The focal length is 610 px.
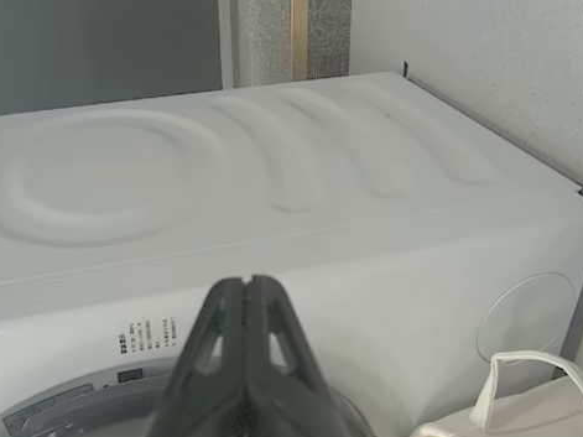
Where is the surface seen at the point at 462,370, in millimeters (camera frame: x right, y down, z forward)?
(171, 155, 632)

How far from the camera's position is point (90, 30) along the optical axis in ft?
3.888

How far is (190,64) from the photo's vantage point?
1297mm

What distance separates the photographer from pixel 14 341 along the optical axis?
44.8cm

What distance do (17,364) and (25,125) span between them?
325 mm

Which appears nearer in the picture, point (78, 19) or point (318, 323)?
point (318, 323)

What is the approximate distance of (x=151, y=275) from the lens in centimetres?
46.6

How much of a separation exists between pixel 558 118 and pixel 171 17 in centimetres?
84.4

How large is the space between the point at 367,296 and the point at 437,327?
95 millimetres

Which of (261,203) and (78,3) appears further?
(78,3)

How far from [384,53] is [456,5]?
20.8 cm

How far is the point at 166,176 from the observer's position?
593mm

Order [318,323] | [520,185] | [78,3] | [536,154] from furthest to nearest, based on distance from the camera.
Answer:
[78,3] > [536,154] > [520,185] > [318,323]

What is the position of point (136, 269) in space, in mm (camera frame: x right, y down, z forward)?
(-122, 40, 469)

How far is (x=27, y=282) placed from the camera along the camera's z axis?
447 mm

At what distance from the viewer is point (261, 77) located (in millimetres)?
1199

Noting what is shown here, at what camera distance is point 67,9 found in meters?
1.150

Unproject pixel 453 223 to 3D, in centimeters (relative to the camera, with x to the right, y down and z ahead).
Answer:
(14.1, 0.5, 54.5)

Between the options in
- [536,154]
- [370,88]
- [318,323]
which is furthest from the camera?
[370,88]

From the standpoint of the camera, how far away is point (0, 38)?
112.4 cm

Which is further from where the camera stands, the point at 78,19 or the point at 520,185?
the point at 78,19

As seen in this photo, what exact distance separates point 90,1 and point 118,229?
0.819m

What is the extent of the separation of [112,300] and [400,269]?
0.243 metres
